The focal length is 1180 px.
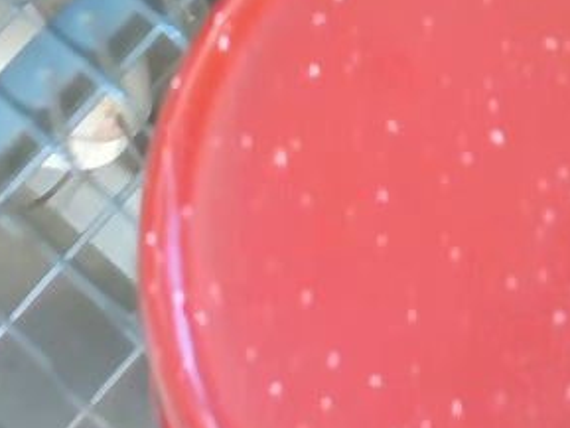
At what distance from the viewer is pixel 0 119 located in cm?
46.7

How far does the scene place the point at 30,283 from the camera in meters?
0.465

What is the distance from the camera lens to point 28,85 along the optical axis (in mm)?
470

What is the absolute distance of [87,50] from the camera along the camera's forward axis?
470mm
